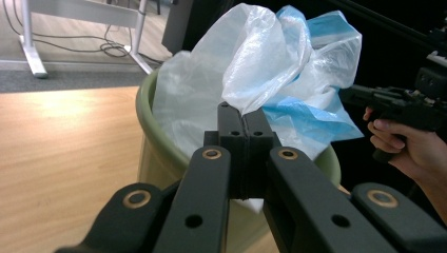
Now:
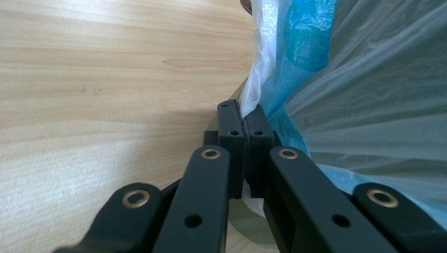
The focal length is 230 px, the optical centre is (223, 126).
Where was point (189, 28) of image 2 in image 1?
[119, 137]
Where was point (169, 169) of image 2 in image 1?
hidden
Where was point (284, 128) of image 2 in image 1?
hidden
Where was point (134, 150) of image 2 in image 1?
[77, 234]
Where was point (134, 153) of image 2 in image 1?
[77, 236]
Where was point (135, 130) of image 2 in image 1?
[77, 220]
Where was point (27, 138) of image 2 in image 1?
out of view
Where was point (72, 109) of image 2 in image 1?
[30, 219]
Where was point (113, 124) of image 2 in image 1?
[61, 221]
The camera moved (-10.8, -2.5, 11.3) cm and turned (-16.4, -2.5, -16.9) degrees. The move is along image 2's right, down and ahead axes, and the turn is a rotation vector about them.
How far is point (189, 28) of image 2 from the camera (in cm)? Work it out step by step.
Same point in image 1: (119, 137)
Lens distortion: small
With the camera's turn undone = (119, 137) rotated by (16.4, 2.5, 16.9) degrees = (137, 41)
Disparity in x = 137 − 189 = -52 px
Pixels from centre = 137 − 223 = -86 px
Depth = (focal length × move right − pixels from centre × move ahead) / disparity = (230 × (-10.8) − (-86) × 11.3) / (-52) = (-2484 − (-971.8)) / (-52) = -1512.2 / (-52) = 29.1 cm
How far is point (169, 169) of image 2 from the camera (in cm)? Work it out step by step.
Same point in image 1: hidden, so can't triangulate
Depth ≈ 19.1 cm
